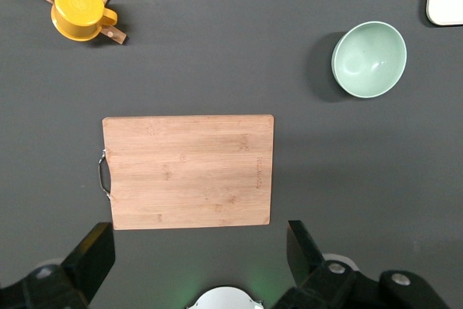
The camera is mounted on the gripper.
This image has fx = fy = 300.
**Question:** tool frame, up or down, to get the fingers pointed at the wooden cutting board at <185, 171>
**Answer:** Down.

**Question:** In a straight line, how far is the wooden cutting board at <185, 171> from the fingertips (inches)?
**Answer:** 17.5 in.

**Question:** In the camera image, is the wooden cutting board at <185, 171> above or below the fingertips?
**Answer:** Above.

